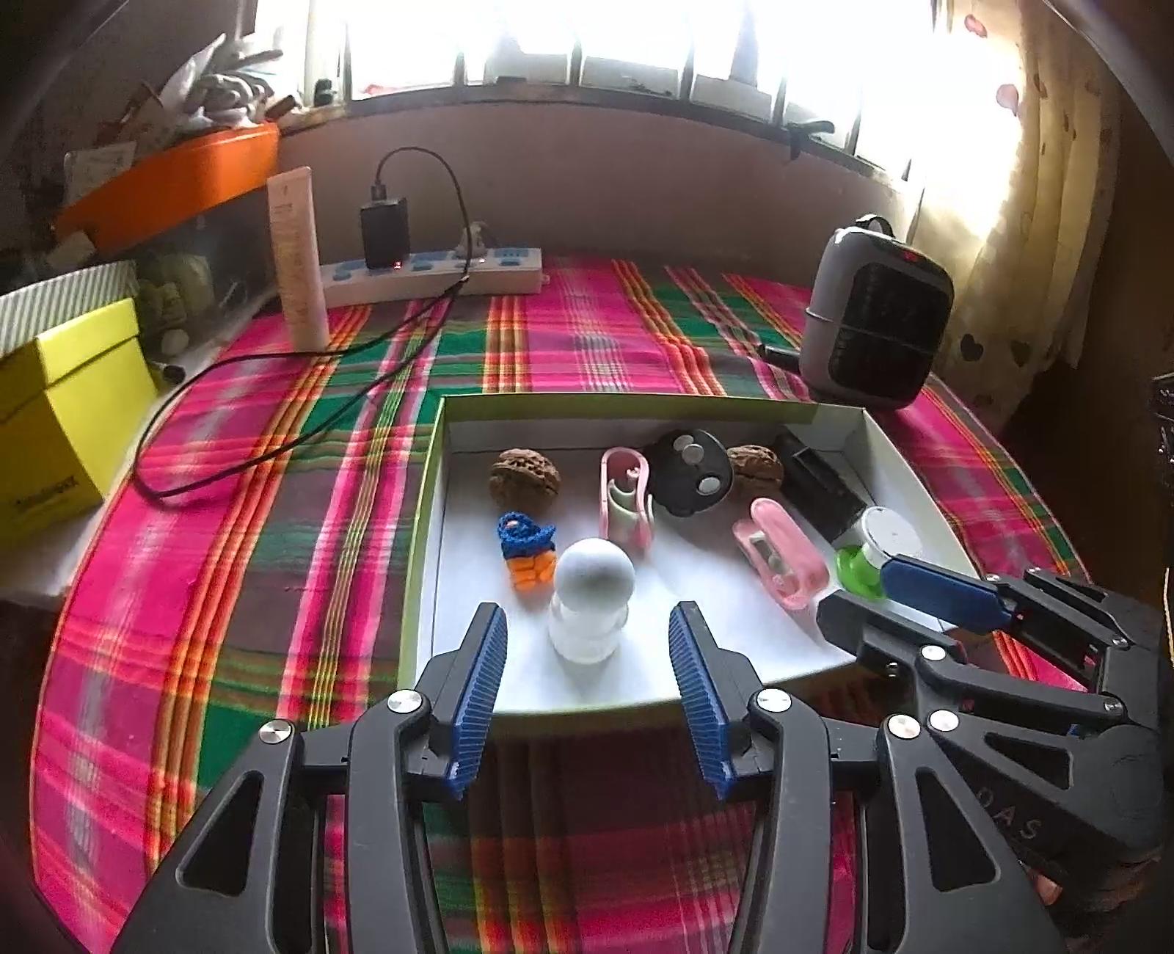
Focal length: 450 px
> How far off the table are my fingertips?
about 1.5 inches
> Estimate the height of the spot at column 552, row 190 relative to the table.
about 3.0 inches
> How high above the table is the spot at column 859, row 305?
about 3.2 inches
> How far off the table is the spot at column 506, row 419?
about 0.9 inches
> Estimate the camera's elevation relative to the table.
about 6.2 inches
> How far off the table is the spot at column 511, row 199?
about 2.5 inches
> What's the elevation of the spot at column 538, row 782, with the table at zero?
about 0.0 inches
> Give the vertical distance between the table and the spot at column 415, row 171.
about 4.2 inches
